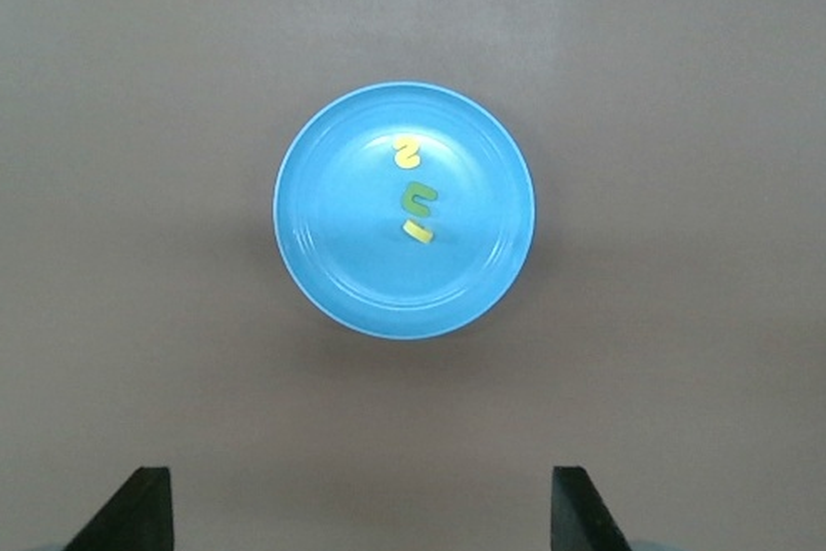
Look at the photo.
> How far are the tips of the gripper jaws from the blue plate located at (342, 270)? Give it in millimeters.
about 350 mm
